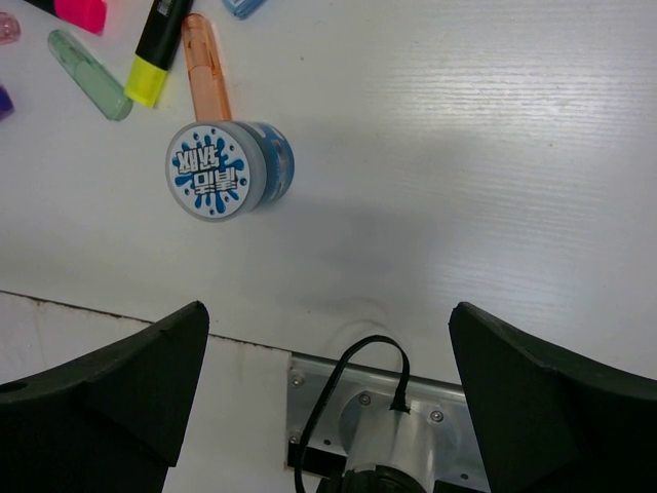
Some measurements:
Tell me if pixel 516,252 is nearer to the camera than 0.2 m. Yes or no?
no
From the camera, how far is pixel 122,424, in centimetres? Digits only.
9
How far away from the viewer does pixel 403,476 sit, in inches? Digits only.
10
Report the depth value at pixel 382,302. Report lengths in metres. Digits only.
0.32
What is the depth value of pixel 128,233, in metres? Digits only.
0.37
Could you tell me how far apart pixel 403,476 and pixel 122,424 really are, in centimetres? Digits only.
23
